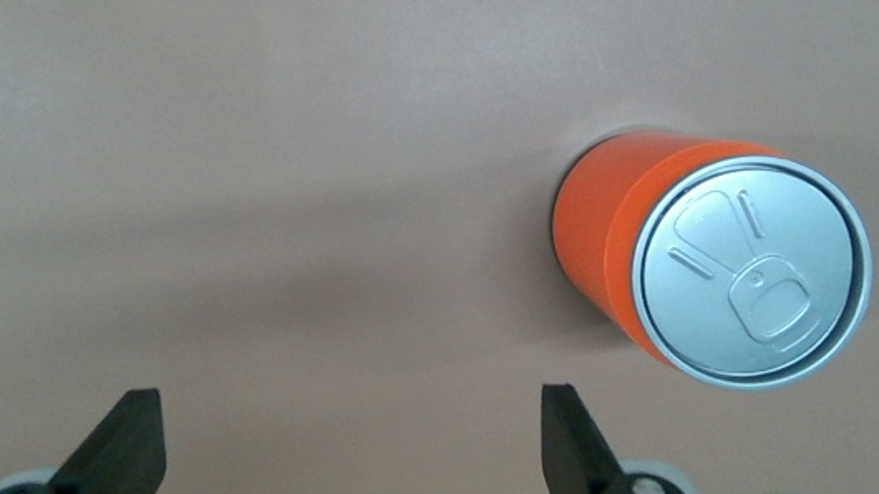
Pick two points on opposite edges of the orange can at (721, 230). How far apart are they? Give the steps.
Actual size ≈ 16.5 cm
Edges: (658, 358), (764, 146)
Size in the image = sqrt((764 - 658)^2 + (358 - 146)^2) = 237 px
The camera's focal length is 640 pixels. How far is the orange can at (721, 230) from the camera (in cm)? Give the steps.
Depth = focal length * actual size / size in the image = 640 * 16.5 / 237 = 44.6 cm
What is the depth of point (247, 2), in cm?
63.0
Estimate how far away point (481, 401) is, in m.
0.659
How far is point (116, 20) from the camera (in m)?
0.633
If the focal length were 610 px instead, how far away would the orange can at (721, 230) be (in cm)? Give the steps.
Depth = focal length * actual size / size in the image = 610 * 16.5 / 237 = 42.5 cm
